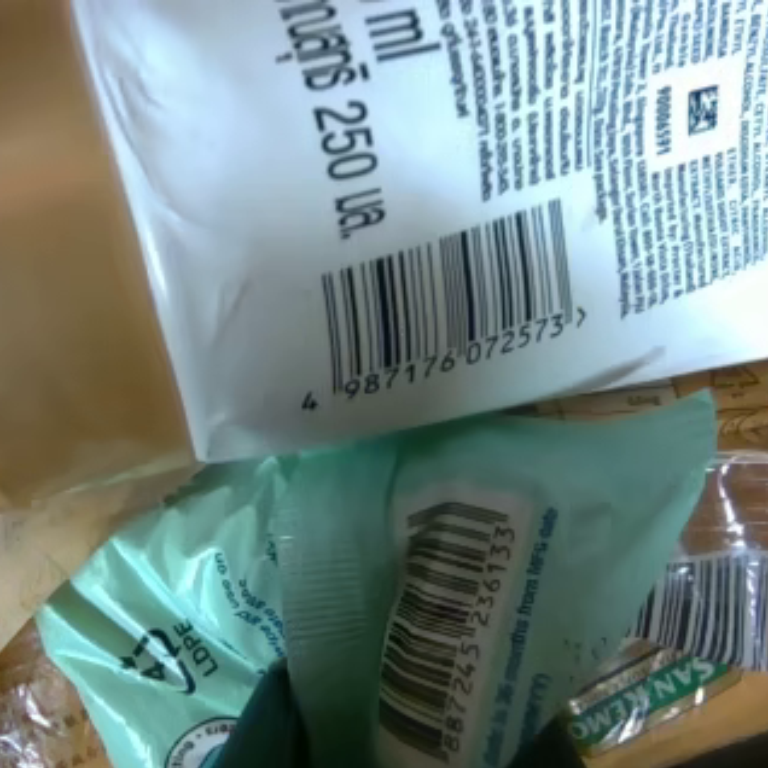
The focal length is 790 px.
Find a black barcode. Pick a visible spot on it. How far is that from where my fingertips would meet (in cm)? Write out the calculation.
Where the fingertips would meet: at (374, 714), depth ≈ 9.5 cm
Black barcode: at (479, 286), depth ≈ 7.2 cm
Forward = object depth − fingertip depth = 7.2 − 9.5 = -2.3 cm
Right of the fingertips ≈ 1.0 cm
Down from the fingertips ≈ -4.8 cm
Distance = √(forward² + right² + down²) = √((-2.3)² + 1.0² + (-4.8)²) = 5.4 cm
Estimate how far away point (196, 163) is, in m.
0.062
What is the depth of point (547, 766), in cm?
6.8
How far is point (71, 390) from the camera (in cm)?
6.9
